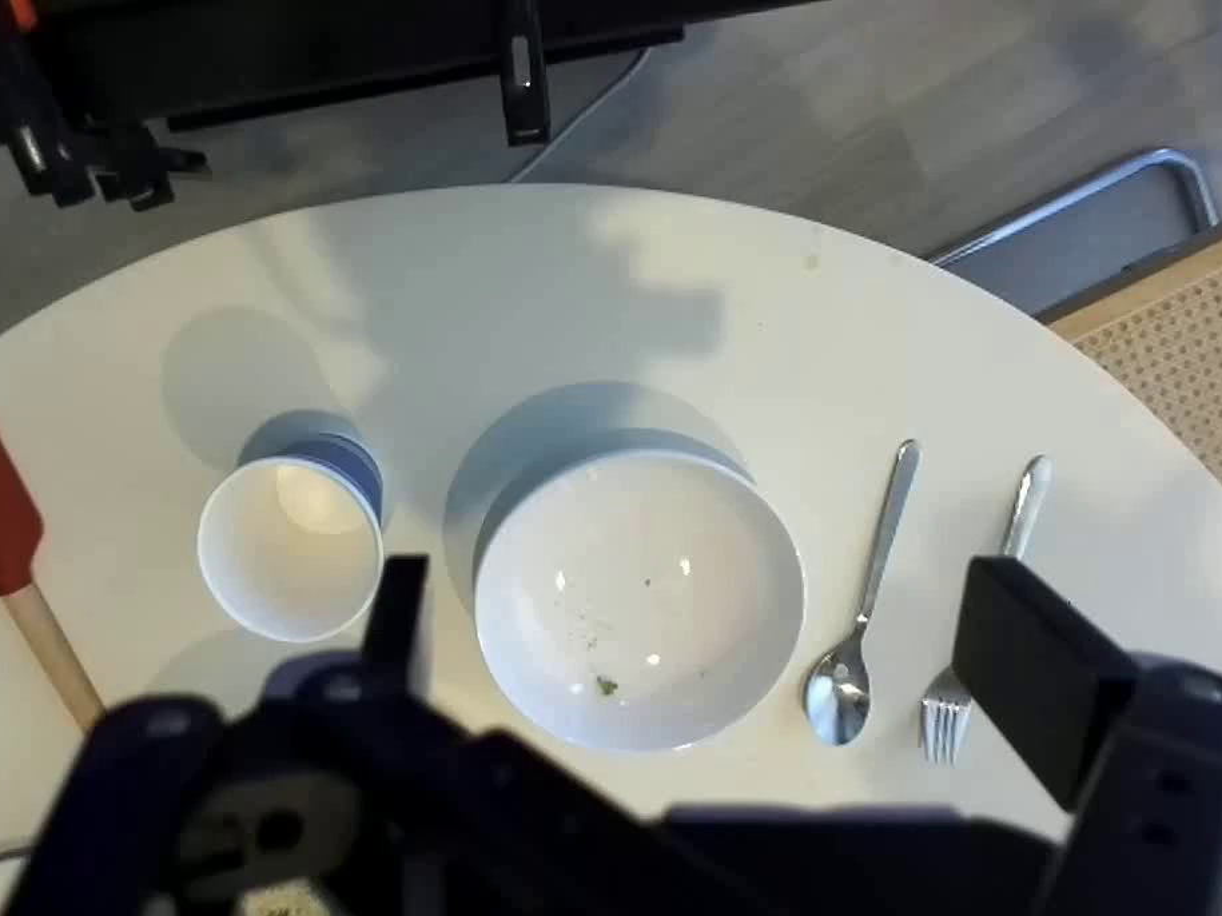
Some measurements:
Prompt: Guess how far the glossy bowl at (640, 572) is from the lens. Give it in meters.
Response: It's 0.568 meters away.

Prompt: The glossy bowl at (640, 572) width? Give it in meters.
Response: Maybe 0.180 meters.

